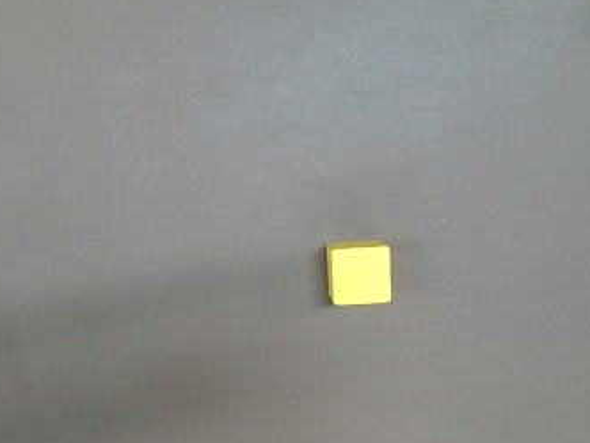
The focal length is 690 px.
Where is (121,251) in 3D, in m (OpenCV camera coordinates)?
(-0.160, 0.028, 0.627)

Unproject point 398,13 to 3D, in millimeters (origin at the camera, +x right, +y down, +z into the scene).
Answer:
(88, -177, 616)

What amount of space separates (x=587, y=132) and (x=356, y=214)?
0.707ft

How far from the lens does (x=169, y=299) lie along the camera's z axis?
0.63 m

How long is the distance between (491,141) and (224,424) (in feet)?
1.18

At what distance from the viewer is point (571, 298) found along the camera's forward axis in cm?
64.4

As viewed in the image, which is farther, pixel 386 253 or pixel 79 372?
pixel 79 372

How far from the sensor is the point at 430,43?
0.62 meters

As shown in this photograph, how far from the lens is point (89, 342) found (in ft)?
2.08

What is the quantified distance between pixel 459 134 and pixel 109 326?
364 millimetres

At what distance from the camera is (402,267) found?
63.7 centimetres

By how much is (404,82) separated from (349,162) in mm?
83

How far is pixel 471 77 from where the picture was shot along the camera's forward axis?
623 millimetres

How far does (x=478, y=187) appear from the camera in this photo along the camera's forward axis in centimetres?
63.2

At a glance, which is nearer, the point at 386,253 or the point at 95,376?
the point at 386,253

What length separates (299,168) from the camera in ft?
2.05

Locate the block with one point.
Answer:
(358,273)
